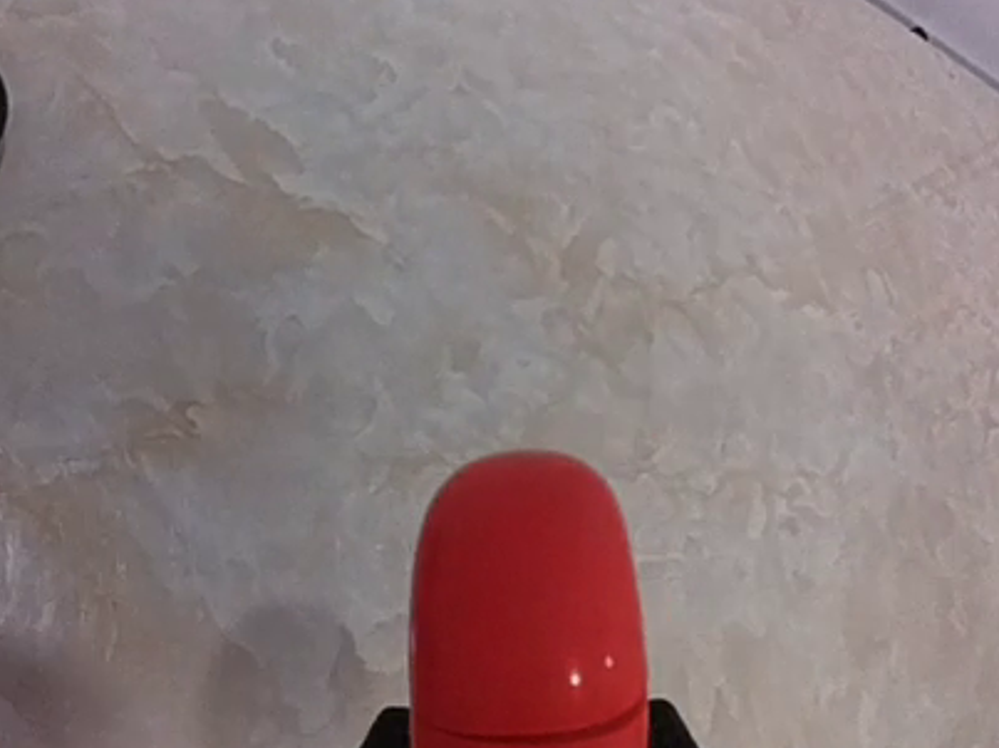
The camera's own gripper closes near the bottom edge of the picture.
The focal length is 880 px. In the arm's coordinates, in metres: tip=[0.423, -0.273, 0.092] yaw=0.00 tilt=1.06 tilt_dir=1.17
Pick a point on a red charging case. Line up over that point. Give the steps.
Red charging case: at (526, 640)
Spot straight below the gripper: (522, 739)
Error right in the picture ≈ -0.023 m
Error up in the picture ≈ 0.009 m
Picture right, in the arm's axes = (cos(yaw), sin(yaw)) = (cos(0.00), sin(0.00)) = (1.000, 0.000)
Picture up, in the arm's axes = (-sin(yaw), cos(yaw)) = (0.000, 1.000)
Move = error right * picture right + error up * picture up = -0.023 * (1.000, 0.000) + 0.009 * (0.000, 1.000) = (-0.023, 0.009) m
Goal = tip + move = (0.423, -0.273) + (-0.023, 0.009) = (0.400, -0.264) m
Distance to move = sqrt((-0.023)^2 + 0.009^2) = 0.025 m
Lined up already (within 0.02 m)? 0.025 >= 0.02, so no
